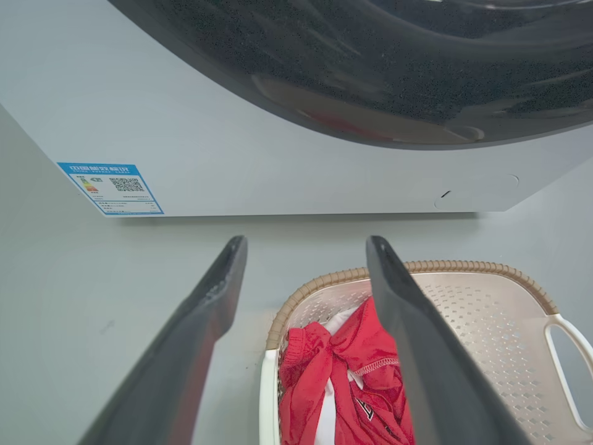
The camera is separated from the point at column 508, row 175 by 35.7 centimeters.
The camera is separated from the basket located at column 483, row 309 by 34.8 centimeters.
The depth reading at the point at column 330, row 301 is 31.6 centimeters.
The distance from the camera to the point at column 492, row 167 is 33.6 centimeters.
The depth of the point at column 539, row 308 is 30.4 centimeters.
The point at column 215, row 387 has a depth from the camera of 34.3 centimeters.
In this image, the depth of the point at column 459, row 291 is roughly 34.7 centimeters.
